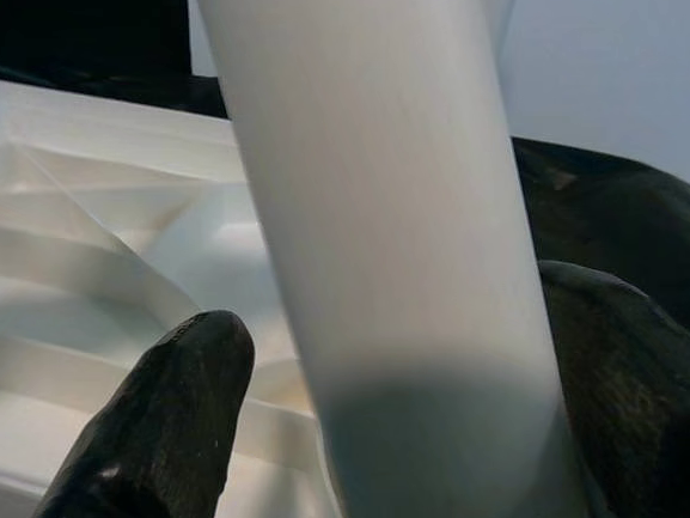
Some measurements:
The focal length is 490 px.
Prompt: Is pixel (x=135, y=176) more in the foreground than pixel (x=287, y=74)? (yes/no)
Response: no

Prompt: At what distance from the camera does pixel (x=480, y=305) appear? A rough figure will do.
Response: 7 cm

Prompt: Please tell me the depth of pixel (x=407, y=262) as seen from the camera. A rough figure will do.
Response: 6 cm

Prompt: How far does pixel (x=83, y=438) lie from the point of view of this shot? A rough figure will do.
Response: 6 cm

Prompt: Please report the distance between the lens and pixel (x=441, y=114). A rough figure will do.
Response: 6 cm

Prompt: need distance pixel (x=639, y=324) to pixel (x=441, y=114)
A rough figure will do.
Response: 4 cm

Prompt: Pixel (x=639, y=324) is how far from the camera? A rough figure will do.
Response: 7 cm

